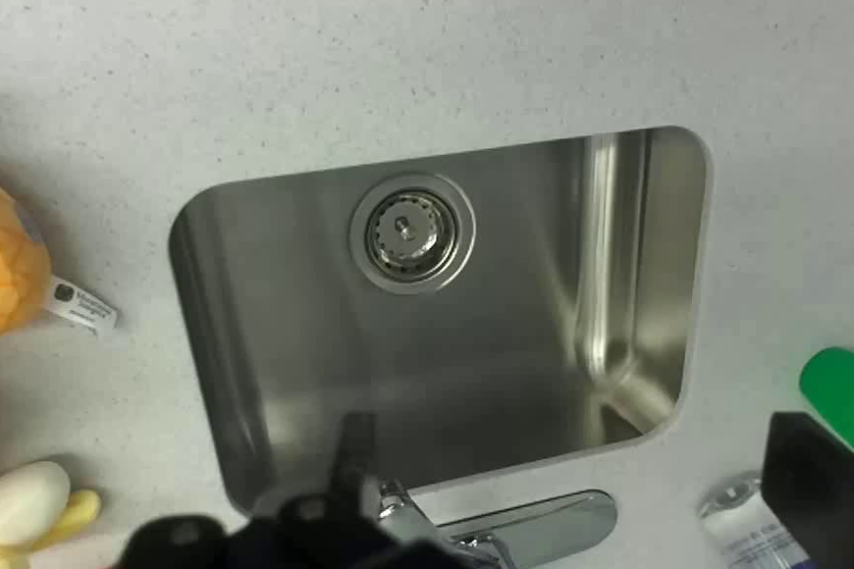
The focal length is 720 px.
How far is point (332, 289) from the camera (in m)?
0.52
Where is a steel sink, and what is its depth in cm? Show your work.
Location: (426, 344)
Edge pixels: (193, 356), (695, 286)
Size in pixels = √((695 − 193)² + (356 − 286)²) = 507 px
True size ≈ 37.3 cm
Depth = focal length × true size ÷ size in pixels = 720 × 37.3 ÷ 507 = 53.0 cm
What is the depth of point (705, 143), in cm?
49.5
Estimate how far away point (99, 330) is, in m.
0.42
